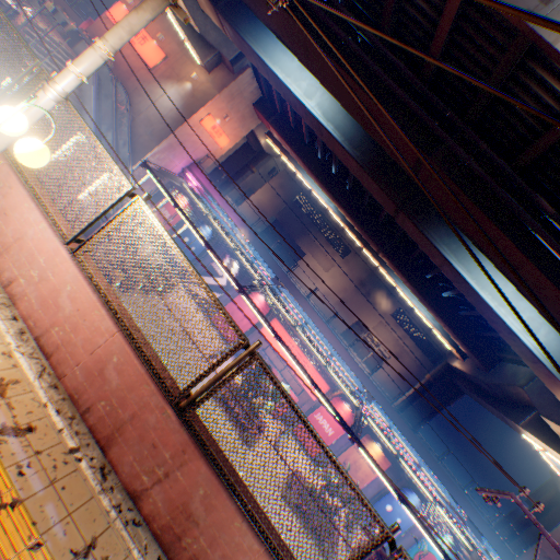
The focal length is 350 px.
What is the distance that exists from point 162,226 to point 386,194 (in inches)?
497

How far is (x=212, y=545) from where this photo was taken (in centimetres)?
412

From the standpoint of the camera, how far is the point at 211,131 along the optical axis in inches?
1113

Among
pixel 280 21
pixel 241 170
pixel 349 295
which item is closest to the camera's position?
pixel 280 21

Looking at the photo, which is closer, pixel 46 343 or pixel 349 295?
pixel 46 343

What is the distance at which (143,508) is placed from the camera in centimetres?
431

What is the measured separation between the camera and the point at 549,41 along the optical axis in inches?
232

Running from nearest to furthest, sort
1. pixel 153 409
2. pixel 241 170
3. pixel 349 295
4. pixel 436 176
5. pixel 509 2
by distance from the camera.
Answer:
pixel 436 176 → pixel 153 409 → pixel 509 2 → pixel 241 170 → pixel 349 295

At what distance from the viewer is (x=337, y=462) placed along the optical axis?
12.6 feet

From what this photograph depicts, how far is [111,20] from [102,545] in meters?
35.3

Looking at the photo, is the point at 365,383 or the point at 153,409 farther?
the point at 365,383

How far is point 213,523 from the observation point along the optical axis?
4132 mm

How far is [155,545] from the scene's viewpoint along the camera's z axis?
4206mm

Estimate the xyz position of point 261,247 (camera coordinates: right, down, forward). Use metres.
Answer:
(-1.36, -2.68, 28.39)

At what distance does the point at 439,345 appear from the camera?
44116mm

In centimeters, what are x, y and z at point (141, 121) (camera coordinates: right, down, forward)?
(-1034, -1199, 2662)

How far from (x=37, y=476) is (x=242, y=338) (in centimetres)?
236

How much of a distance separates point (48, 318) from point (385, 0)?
33.9 ft

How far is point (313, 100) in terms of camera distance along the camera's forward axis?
52.5 ft

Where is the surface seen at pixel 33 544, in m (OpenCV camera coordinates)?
(-2.13, 2.29, 3.32)

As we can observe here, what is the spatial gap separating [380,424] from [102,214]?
2447 centimetres

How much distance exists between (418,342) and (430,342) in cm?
153

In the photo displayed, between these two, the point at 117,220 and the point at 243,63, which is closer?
the point at 117,220
